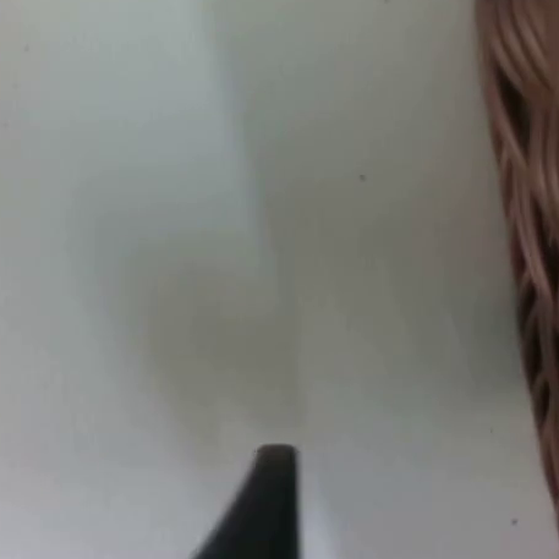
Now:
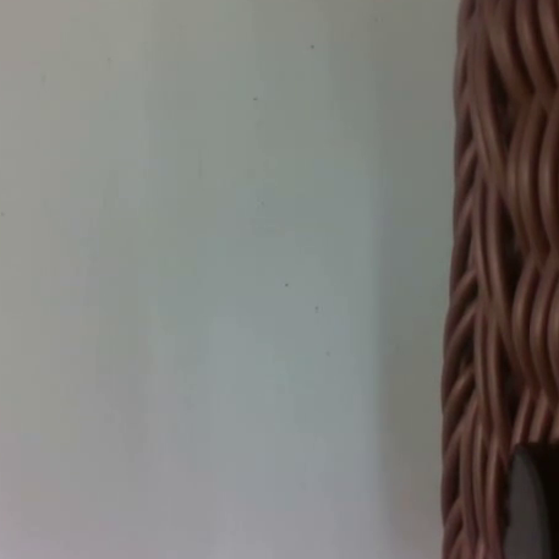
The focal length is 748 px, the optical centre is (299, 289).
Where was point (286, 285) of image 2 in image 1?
out of view
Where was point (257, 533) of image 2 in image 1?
out of view
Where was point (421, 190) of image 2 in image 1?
out of view
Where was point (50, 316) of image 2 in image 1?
out of view
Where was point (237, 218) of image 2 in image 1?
out of view
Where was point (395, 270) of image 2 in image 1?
out of view
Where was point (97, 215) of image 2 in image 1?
out of view
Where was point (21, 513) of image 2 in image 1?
out of view
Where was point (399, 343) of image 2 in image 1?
out of view
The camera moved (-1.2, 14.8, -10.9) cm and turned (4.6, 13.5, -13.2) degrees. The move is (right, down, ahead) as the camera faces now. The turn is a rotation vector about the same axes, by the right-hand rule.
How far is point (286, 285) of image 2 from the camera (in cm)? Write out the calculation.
In image 1: out of view, so can't triangulate
Estimated depth ≈ 27.6 cm
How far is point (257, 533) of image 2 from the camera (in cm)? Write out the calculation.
In image 1: out of view, so can't triangulate
Estimated depth ≈ 28.3 cm
